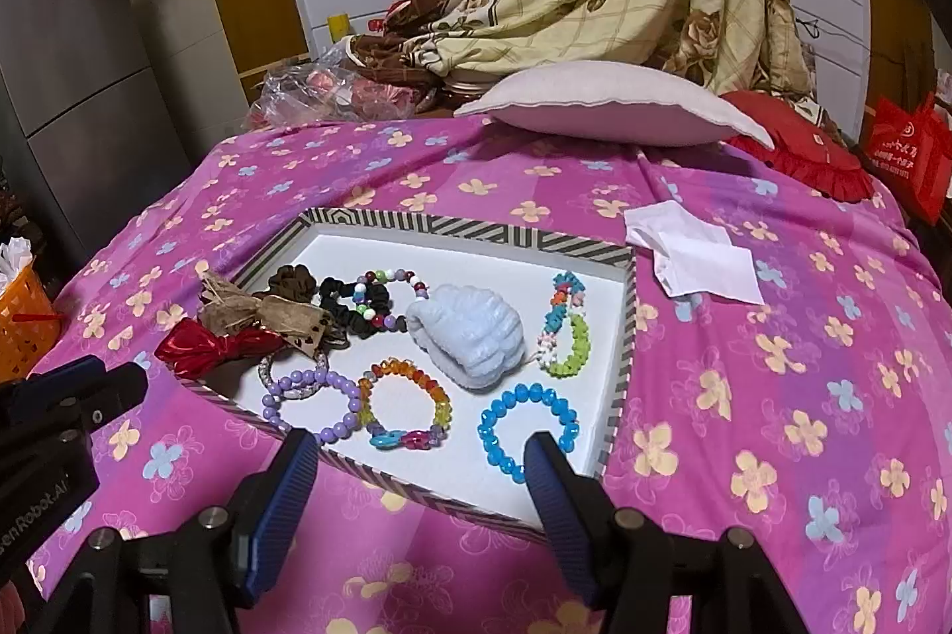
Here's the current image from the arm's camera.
Question: open gripper how much for the fluffy pale blue scrunchie at 469,331?
Answer: 6.4 cm

